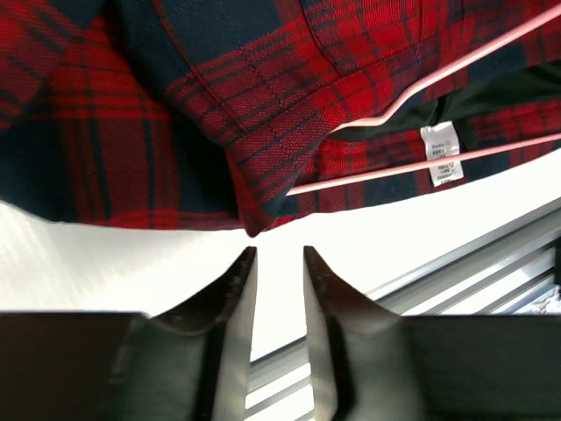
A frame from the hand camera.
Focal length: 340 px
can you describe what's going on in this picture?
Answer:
a red and dark blue plaid garment with pinkish cords is lying on a white surface. two dark gripper fingers reach in from the bottom, just short of the fabric. some metallic rails run along the lower right.
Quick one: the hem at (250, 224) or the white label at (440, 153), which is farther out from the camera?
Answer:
the white label
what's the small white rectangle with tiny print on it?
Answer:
it looks like a tag sewn into a piece of clothing.
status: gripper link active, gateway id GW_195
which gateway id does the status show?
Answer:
GW_195
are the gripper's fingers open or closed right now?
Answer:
they're open, with a gap between the tips.
